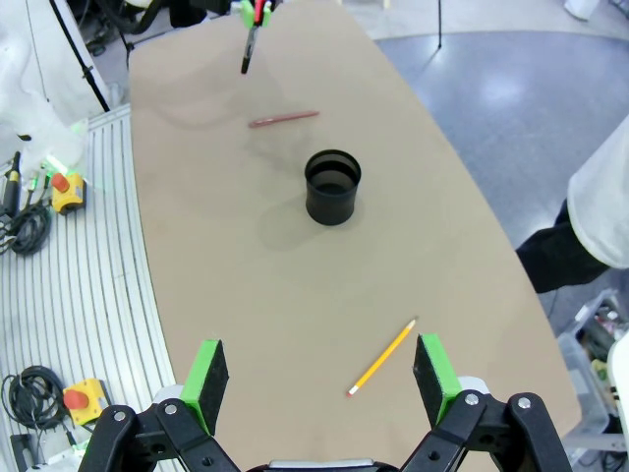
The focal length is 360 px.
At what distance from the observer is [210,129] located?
0.670 metres

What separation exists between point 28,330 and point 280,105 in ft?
2.548

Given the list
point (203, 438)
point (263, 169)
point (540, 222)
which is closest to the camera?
point (203, 438)

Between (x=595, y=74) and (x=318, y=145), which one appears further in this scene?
(x=595, y=74)

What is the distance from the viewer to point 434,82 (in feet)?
6.700

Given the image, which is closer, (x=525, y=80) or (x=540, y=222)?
(x=540, y=222)

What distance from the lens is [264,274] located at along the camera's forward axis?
0.555 metres

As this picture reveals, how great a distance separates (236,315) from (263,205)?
0.631ft

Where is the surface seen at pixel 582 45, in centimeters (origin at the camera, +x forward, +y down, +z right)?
(242.9, -199.7, 268.7)

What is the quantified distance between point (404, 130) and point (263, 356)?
1.620 feet

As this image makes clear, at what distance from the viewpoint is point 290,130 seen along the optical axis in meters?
0.667

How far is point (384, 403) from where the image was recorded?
0.479 metres

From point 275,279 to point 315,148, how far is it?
0.853 feet

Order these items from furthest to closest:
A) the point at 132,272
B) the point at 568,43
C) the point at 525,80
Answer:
the point at 568,43 → the point at 525,80 → the point at 132,272

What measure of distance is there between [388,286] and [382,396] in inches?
6.69

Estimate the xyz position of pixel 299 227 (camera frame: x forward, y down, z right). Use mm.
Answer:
(587, -28, -25)

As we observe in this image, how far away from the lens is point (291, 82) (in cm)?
72.1

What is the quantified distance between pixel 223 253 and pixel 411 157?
382 millimetres

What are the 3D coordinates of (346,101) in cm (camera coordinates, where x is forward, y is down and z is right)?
(69.8, -29.6, 6.6)

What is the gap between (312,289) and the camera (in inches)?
21.51

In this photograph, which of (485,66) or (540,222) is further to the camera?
(485,66)

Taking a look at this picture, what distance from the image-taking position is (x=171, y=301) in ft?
1.760

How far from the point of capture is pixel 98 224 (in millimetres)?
738
